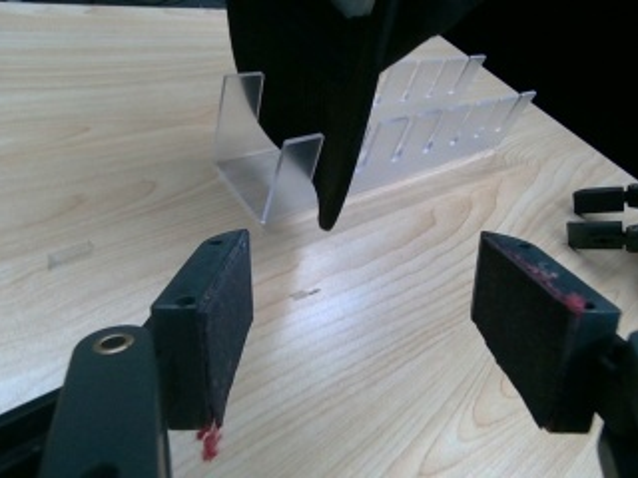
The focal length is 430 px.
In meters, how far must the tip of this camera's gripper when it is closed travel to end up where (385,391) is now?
0.138

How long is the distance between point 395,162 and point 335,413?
192 mm

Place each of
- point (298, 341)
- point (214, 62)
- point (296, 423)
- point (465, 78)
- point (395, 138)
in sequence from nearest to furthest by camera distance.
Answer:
1. point (296, 423)
2. point (298, 341)
3. point (395, 138)
4. point (214, 62)
5. point (465, 78)

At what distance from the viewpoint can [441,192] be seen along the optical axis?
36.5 centimetres

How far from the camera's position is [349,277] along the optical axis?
0.273 metres

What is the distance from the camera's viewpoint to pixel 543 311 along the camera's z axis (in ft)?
0.252

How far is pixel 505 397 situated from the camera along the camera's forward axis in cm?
24.8

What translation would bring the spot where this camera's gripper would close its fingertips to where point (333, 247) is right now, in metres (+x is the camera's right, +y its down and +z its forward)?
(-0.001, -0.002, 0.172)

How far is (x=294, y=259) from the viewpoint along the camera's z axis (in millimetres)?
269

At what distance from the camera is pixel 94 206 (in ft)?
0.825

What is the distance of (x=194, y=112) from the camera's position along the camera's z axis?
1.106 ft

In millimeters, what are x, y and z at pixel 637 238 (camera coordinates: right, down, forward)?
(244, -1, 327)

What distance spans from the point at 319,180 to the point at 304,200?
36 mm

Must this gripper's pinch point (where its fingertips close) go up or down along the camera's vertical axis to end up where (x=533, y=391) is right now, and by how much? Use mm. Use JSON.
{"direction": "down", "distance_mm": 21}

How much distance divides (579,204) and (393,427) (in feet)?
0.998

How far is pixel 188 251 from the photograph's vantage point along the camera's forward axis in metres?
0.250

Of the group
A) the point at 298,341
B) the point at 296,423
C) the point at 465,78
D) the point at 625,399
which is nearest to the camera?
the point at 625,399

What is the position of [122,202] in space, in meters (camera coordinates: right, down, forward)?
(-0.117, -0.022, 0.259)

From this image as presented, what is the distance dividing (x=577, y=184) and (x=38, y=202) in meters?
0.479

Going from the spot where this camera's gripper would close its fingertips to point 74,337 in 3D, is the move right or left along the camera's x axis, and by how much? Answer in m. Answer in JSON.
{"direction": "left", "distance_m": 0.123}

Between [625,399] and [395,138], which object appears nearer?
[625,399]

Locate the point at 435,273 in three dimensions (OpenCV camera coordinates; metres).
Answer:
(0.080, 0.024, 0.298)

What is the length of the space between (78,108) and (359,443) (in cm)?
28.3

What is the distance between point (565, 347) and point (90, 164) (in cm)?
27.9

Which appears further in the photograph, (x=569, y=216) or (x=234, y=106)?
(x=569, y=216)

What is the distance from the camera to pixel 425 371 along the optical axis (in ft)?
0.798

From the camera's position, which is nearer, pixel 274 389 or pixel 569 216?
pixel 274 389
